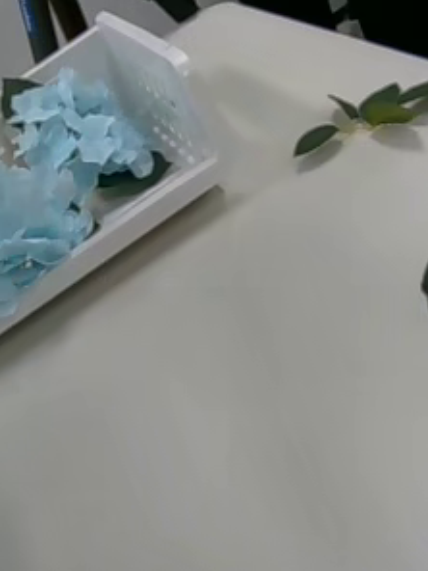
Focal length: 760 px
Is the separation between the surface at (174,336) and the camera under 100cm? (yes/no)
yes
Tell me which of the surface at (334,562) and the surface at (361,325) sits nearer to the lens.
the surface at (334,562)
In this picture, how far from the camera is the surface at (274,523)? I need it in cm. Roughly is fine.
40cm
distance from camera to the surface at (70,498)? I need it in cm. Roughly is fine.
48cm
the surface at (295,338) further from lens than the surface at (174,259)
(yes/no)
no
